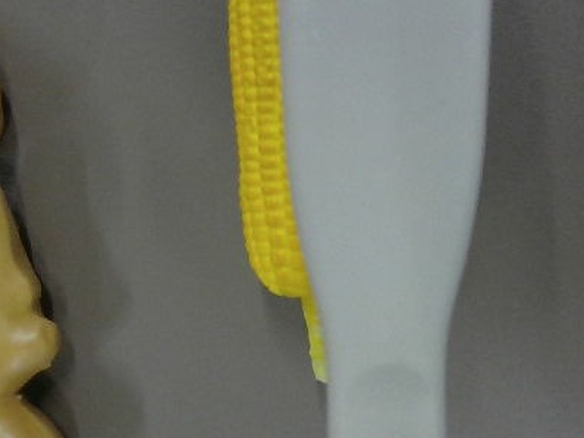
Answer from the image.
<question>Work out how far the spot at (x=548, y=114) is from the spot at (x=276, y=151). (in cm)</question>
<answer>9.7 centimetres.</answer>
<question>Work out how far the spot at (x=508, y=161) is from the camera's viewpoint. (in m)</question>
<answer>0.223 metres.</answer>
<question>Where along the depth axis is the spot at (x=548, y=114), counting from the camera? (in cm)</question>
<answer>21.7 centimetres.</answer>
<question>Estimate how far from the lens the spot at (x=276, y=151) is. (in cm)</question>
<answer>17.7 centimetres.</answer>
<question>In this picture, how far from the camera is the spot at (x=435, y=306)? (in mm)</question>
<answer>115 millimetres.</answer>
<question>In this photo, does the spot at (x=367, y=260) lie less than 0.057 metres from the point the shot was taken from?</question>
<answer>No.</answer>
